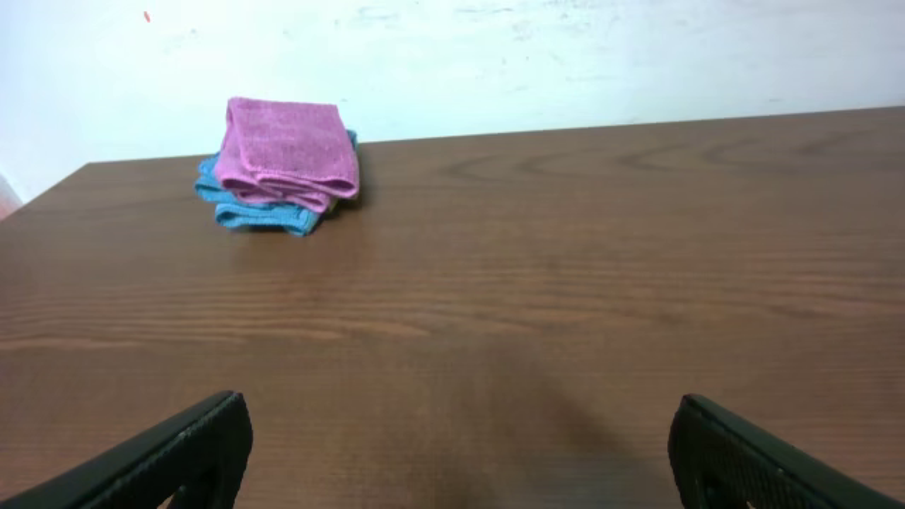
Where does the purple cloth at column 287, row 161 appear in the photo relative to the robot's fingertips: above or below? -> above
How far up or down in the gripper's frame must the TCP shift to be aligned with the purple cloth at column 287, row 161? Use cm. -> down by 3.5
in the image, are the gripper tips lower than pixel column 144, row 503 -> no
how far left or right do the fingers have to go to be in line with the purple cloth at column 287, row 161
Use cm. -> left by 15.3
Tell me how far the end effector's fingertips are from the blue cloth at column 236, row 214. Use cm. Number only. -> 40.4
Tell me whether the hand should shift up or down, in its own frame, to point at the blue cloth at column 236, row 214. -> down
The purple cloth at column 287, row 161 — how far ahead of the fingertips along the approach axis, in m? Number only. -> 0.342
